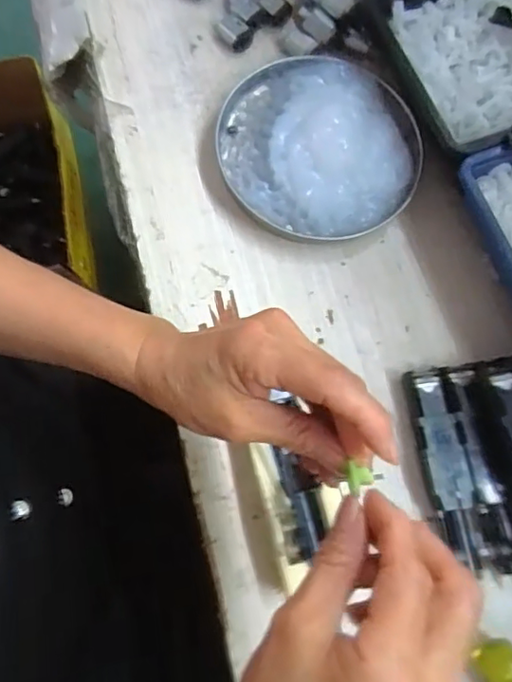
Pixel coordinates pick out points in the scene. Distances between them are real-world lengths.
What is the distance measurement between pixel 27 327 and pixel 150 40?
267mm

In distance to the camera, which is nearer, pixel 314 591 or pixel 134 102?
pixel 314 591

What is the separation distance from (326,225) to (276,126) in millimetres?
83

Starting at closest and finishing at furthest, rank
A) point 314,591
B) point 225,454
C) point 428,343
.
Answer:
point 314,591, point 225,454, point 428,343

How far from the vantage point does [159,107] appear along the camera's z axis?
0.406 meters

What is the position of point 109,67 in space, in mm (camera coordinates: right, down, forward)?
(-116, -216, 409)

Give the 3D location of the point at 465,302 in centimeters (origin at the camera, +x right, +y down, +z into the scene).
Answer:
(14.2, -3.2, 41.7)

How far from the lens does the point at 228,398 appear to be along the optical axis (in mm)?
253

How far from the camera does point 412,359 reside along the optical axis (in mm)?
400

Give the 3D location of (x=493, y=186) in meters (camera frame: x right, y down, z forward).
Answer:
(0.151, -0.105, 0.380)

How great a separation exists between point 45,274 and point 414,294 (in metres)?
0.251

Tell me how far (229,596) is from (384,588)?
165mm

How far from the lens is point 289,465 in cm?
35.6

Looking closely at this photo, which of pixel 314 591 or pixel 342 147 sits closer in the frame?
pixel 314 591

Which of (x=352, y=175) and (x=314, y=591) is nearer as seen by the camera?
(x=314, y=591)

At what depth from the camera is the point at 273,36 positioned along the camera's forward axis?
431 mm

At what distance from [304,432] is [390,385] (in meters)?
0.144

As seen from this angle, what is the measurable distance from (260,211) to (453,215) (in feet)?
0.461

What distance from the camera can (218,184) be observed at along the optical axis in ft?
1.331

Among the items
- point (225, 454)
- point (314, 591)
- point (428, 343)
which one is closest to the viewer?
point (314, 591)

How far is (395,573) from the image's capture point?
223 millimetres

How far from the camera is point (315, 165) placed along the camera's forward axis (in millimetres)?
392

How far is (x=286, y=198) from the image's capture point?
1.314ft
